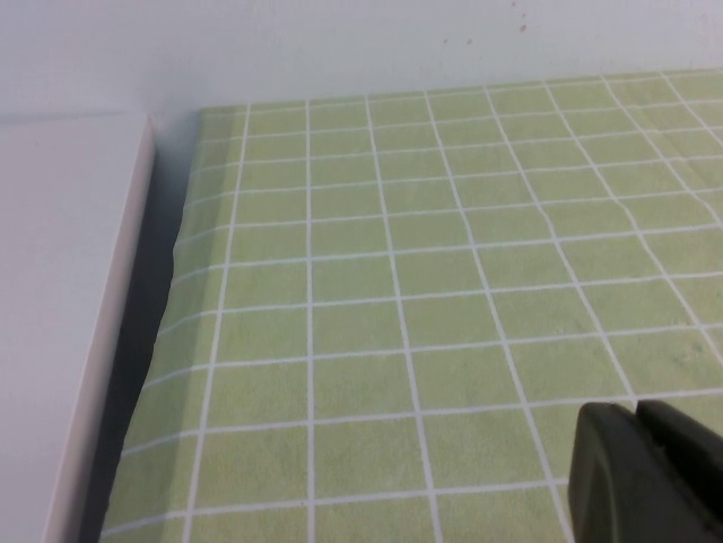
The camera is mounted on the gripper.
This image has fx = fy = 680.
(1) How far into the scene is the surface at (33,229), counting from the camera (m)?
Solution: around 0.460m
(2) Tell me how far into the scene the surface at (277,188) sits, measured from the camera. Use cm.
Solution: around 48.3cm
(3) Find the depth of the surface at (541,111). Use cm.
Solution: around 56.0cm
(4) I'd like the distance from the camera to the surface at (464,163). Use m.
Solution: around 0.500m
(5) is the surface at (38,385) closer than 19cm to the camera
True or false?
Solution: false
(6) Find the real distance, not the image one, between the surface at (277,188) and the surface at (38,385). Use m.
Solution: around 0.207m
